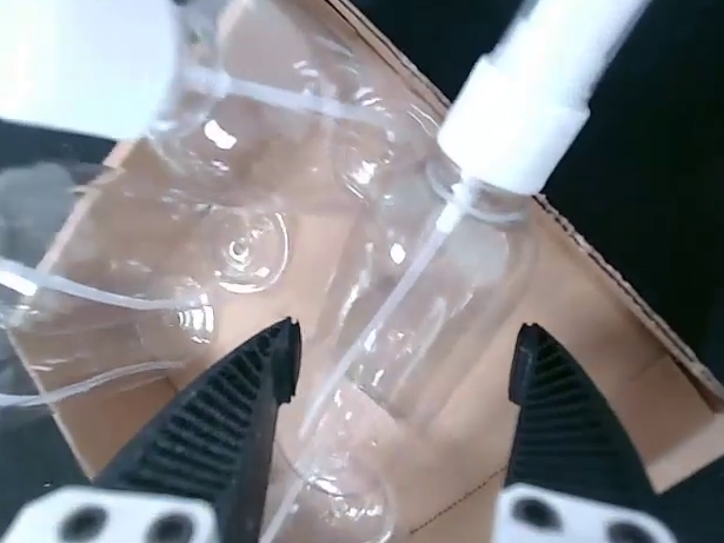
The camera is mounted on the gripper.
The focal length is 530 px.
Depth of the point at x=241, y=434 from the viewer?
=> roughly 9.5 centimetres
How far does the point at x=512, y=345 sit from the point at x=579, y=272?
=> roughly 2.9 centimetres
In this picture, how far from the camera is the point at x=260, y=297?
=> roughly 19.8 centimetres
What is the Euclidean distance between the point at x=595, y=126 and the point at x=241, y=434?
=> roughly 12.7 centimetres
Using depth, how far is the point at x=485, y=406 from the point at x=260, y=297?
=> roughly 8.8 centimetres
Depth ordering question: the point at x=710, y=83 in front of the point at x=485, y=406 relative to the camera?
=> yep
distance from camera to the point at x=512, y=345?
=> roughly 16.5 centimetres
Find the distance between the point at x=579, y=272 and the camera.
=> roughly 15.5 centimetres
